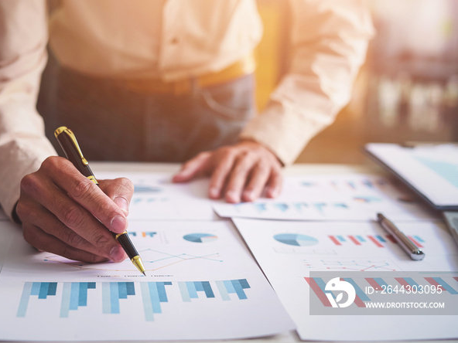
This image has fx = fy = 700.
> To grasp the pen clip near (73, 140), what opening width is needed? [millimeters] Reply in plain English.
Best guess: 4 mm.
> Which one's longer overall, the pen clip near (73, 140) or the black pen on desk near (88, 174)? Reply in plain English.
Larger one: the black pen on desk.
> Between the pen clip near (73, 140) and the white paper document near (132, 300), what's closest to the camera? Reply in plain English.
That's the white paper document.
